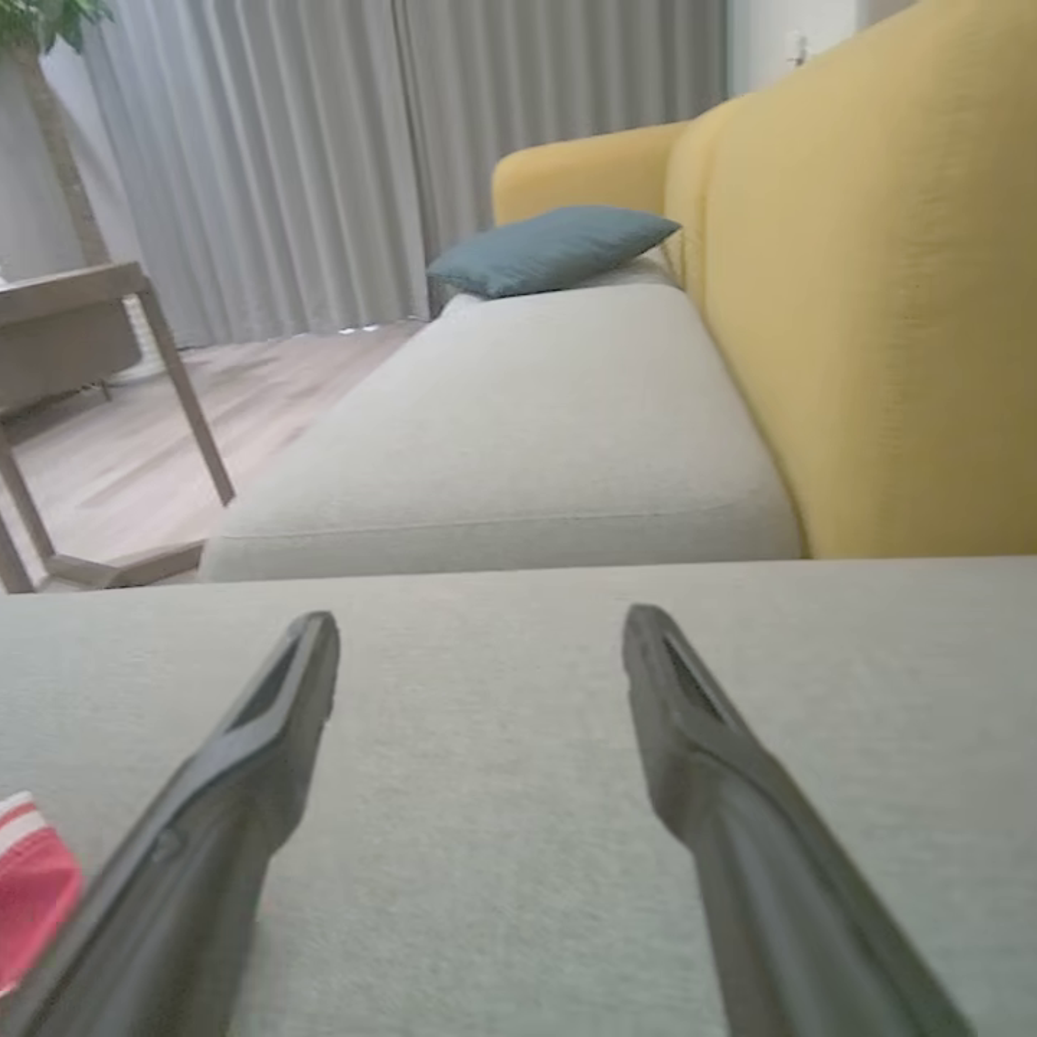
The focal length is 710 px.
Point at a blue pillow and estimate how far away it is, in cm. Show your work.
Location: (532, 257)
Edges: (449, 283), (661, 216)
Apparent size = sqrt((661 - 449)^2 + (283 - 216)^2) = 222 px
Physical size ≈ 51.2 cm
Distance = focal length * physical size / apparent size = 710 * 51.2 / 222 = 163.7 cm
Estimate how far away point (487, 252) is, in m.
1.68
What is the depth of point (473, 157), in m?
3.34
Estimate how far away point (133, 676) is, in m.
0.39
